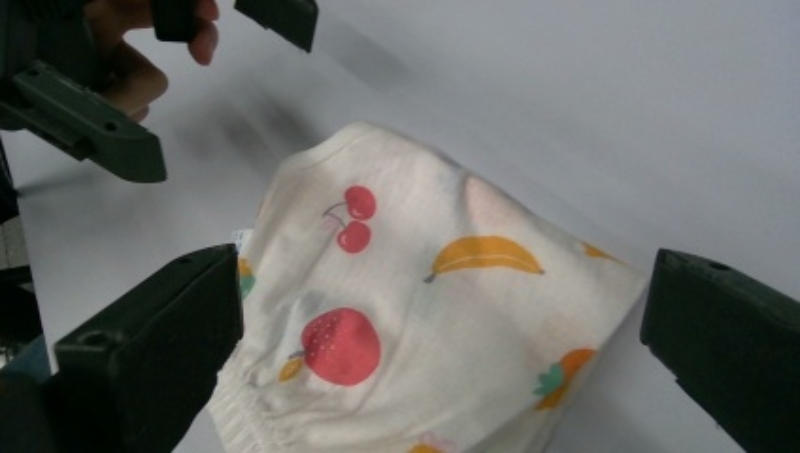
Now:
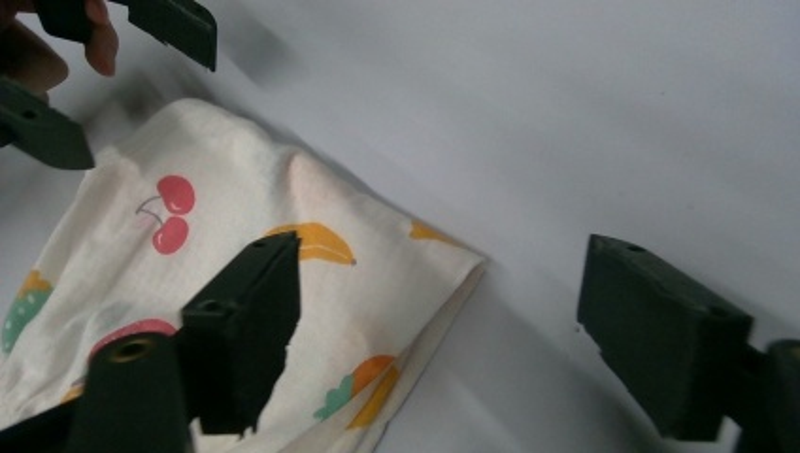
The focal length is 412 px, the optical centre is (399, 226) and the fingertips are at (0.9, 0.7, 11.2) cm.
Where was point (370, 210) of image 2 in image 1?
[547, 229]
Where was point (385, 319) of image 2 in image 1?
[581, 321]
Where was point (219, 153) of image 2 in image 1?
[402, 170]
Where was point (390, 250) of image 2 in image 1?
[576, 265]
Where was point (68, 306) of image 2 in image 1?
[278, 291]
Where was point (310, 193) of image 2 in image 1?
[491, 211]
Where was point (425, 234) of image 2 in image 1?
[598, 254]
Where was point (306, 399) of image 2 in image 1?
[513, 381]
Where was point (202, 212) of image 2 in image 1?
[383, 219]
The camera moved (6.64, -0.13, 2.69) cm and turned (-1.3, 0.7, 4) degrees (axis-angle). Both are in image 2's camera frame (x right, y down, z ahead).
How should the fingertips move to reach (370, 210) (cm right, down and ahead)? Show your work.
In image 1: (547, 229)
Lens distortion: small
Without the rotation = (547, 229) rotated by (1.3, -0.7, -4) degrees = (541, 210)
Shift in x = 541 - 370 = 171 px
Pixels from centre = 541 - 399 = 142 px
Depth = (focal length * move right - pixels from centre * move ahead) / shift = (412 * 6.64 - 142 * 2.69) / 171 = (2735.68 - 381.98) / 171 = 2353.7 / 171 = 13.8 cm
Right of the camera = (x - centre x) * depth / focal length = (370 - 399) * 13.8 / 412 = -1.0 cm
Down from the camera = (y - centre y) * depth / focal length = (210 - 226) * 13.8 / 412 = -0.5 cm
Offset = (right, down, depth) - fingertips = (-1.0, -0.5, 13.8) - (0.9, 0.7, 11.2) = (-1.9, -1.2, 2.6) cm
Would the fingertips close on that exact spot? no
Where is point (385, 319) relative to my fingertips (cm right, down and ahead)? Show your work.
In image 1: (581, 321)
Lens distortion: small
Without the rotation = (581, 321) rotated by (1.3, -0.7, -4) degrees = (580, 298)
Shift in x = 580 - 385 = 195 px
Pixels from centre = 580 - 399 = 181 px
Depth = (focal length * move right - pixels from centre * move ahead) / shift = (412 * 6.64 - 181 * 2.69) / 195 = (2735.68 - 486.89) / 195 = 2248.79 / 195 = 11.5 cm
Right of the camera = (x - centre x) * depth / focal length = (385 - 399) * 11.5 / 412 = -0.4 cm
Down from the camera = (y - centre y) * depth / focal length = (319 - 226) * 11.5 / 412 = 2.6 cm
Offset = (right, down, depth) - fingertips = (-0.4, 2.6, 11.5) - (0.9, 0.7, 11.2) = (-1.3, 1.9, 0.3) cm
Would the fingertips close on that exact spot? no
